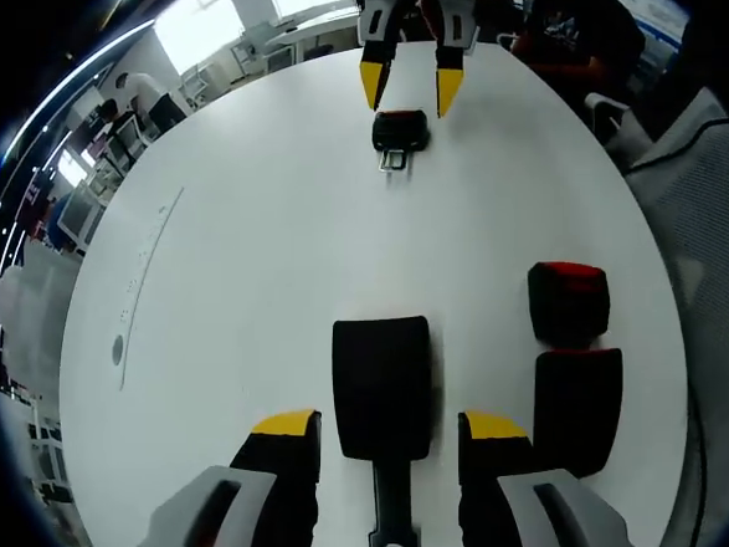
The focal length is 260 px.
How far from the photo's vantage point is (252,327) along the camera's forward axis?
0.597ft

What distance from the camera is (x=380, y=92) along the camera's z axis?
19.6 centimetres

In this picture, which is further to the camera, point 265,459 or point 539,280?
point 539,280

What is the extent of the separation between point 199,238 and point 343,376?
0.749 feet

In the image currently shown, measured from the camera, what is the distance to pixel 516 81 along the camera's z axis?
269 mm

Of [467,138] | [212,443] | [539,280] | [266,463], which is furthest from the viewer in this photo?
[467,138]

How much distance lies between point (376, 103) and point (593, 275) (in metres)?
0.215

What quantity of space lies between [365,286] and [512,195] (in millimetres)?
137

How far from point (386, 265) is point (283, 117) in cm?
29.6

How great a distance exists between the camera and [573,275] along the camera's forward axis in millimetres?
113

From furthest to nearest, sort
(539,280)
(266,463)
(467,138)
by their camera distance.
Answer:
(467,138) → (539,280) → (266,463)

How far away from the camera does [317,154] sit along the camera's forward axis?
0.253 meters

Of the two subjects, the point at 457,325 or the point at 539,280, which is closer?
the point at 539,280

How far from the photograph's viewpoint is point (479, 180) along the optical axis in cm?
19.4

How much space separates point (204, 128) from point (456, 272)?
0.570 meters

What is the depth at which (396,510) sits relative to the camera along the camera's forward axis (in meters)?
0.104

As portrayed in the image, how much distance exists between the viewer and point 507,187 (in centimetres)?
18.6

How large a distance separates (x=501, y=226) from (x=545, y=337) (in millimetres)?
88

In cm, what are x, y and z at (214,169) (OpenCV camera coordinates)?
(-21.3, -14.6, 30.6)

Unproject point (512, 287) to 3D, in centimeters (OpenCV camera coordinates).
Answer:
(9.6, 0.9, 15.1)

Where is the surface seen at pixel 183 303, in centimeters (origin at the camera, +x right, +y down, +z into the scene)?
(-17.8, 2.7, 21.2)

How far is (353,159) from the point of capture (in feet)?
0.776

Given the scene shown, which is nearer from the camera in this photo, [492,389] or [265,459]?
[265,459]
